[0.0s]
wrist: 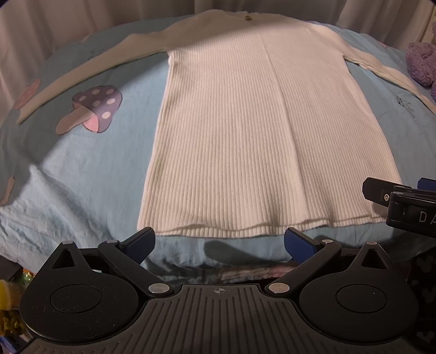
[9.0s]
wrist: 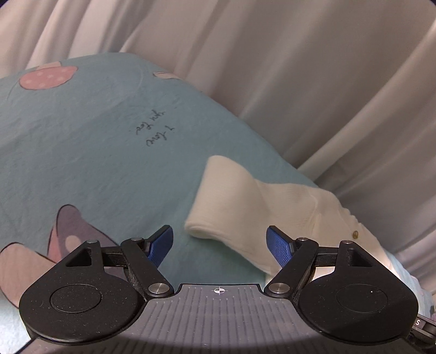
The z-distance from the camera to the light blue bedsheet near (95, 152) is 19.3 centimetres.
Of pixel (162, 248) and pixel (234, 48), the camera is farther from pixel (234, 48).
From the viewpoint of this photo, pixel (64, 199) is 14.4 centimetres away.
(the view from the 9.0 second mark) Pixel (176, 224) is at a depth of 18.8 centimetres.
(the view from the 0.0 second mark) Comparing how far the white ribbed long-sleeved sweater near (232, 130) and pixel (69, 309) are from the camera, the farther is the white ribbed long-sleeved sweater near (232, 130).
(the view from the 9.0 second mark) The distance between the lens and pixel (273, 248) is 12.3 centimetres.
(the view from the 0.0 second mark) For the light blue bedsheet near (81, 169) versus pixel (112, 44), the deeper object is pixel (112, 44).
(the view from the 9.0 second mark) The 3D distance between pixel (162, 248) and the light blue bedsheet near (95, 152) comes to 14.7 centimetres.
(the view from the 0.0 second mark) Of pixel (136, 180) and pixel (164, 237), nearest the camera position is pixel (164, 237).
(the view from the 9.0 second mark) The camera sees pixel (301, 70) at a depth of 33.4 centimetres.
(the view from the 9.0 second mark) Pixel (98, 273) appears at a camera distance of 6.2 centimetres.
